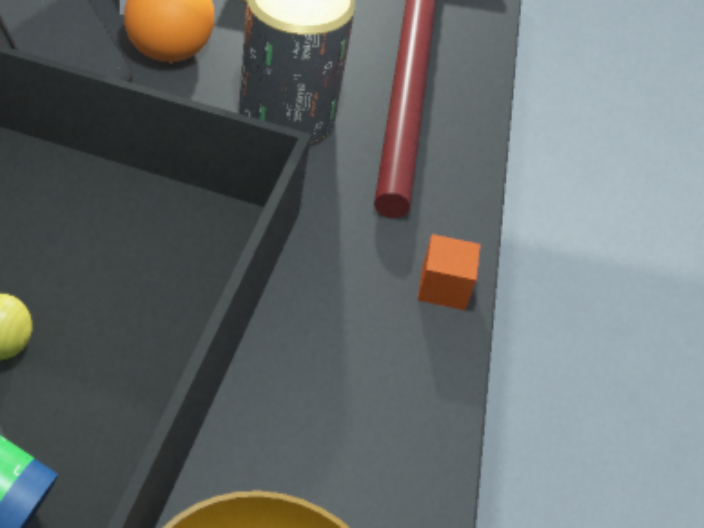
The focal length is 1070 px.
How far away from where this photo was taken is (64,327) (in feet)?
2.128

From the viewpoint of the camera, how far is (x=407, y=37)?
2.805 ft

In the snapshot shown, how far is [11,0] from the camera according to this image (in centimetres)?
84.6

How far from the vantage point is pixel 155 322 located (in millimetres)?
662

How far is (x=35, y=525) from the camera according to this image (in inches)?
21.78

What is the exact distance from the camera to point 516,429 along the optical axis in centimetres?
179.8

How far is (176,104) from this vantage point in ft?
2.272

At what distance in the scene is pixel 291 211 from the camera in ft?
2.314

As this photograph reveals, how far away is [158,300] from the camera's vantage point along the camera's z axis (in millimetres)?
674
